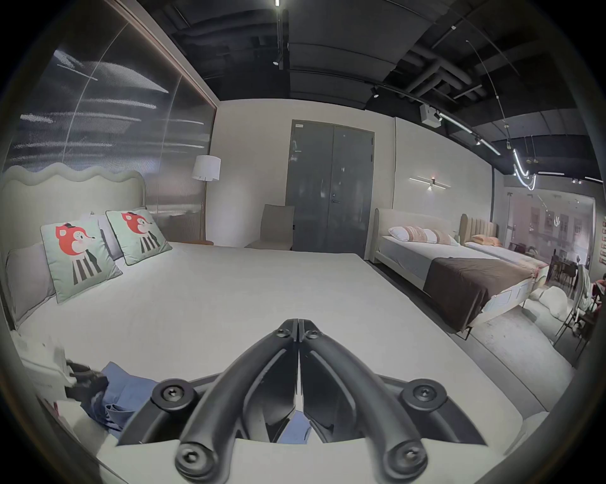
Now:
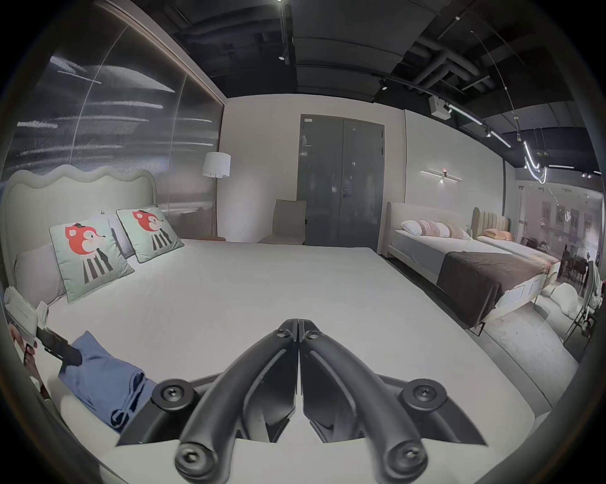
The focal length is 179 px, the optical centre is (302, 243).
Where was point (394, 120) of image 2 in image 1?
[384, 127]
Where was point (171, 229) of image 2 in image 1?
[159, 232]
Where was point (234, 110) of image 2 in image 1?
[226, 113]
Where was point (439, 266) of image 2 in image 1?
[425, 272]
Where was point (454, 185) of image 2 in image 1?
[442, 191]
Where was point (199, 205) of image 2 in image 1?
[188, 208]
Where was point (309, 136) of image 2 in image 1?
[299, 142]
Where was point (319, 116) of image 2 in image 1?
[310, 122]
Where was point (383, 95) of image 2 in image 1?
[374, 102]
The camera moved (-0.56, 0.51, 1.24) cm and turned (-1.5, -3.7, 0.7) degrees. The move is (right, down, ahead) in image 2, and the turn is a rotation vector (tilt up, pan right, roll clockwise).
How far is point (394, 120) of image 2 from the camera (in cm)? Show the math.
Match in image 1: (384, 127)
Lens distortion: too large to triangulate
Depth ≈ 246.8 cm
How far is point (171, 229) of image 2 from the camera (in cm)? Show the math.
Match in image 1: (159, 232)
Lens distortion: too large to triangulate
Depth ≈ 108.1 cm
